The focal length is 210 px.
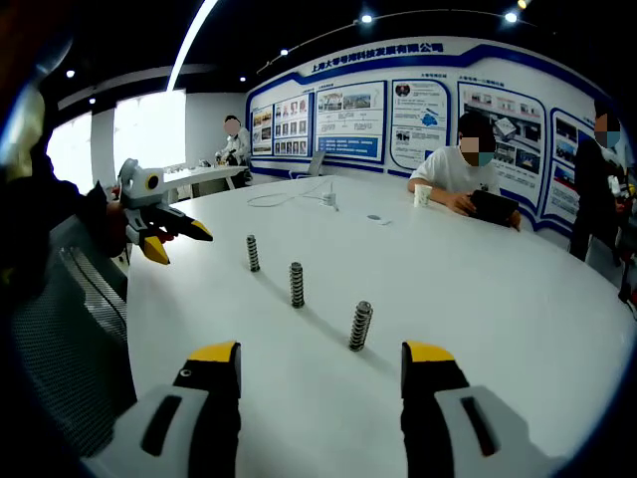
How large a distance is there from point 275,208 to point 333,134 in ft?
7.936

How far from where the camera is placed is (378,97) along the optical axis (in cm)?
190.5

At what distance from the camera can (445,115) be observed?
1.493 meters

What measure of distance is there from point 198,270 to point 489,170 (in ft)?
3.636

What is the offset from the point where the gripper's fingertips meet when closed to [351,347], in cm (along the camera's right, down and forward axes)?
(2.6, 4.0, 6.9)

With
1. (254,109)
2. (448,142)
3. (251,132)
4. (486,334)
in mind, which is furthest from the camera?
(251,132)

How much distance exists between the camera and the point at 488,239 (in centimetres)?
47.7

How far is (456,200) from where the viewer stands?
2.291ft

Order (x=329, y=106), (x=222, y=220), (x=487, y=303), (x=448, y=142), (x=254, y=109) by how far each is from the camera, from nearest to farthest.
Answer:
(x=487, y=303) < (x=222, y=220) < (x=448, y=142) < (x=329, y=106) < (x=254, y=109)

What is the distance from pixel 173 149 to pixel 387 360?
4792 mm

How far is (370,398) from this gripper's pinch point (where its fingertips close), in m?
0.081

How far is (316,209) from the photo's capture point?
622 mm

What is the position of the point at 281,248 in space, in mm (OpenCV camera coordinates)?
(-77, 4, 390)

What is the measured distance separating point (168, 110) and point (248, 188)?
13.597ft

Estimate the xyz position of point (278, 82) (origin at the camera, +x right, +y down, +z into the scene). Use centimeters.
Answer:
(-81.6, -304.5, 295.6)

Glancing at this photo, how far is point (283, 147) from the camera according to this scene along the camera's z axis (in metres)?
3.422

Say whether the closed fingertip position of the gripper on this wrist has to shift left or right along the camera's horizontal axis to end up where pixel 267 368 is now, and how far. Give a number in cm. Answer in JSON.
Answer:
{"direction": "left", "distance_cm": 5.6}

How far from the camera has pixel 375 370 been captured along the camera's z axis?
17.0 centimetres

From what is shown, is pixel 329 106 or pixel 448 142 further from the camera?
pixel 329 106

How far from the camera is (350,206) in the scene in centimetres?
66.9

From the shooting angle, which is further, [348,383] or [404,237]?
[404,237]

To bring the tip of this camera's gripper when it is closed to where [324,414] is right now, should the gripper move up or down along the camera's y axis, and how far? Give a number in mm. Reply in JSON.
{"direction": "down", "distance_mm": 74}

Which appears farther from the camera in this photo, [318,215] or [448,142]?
[448,142]

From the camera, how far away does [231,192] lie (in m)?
0.850

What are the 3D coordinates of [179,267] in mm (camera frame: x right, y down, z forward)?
(-254, 37, 311)

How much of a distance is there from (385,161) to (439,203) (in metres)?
1.606

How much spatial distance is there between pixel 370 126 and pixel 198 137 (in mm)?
3615
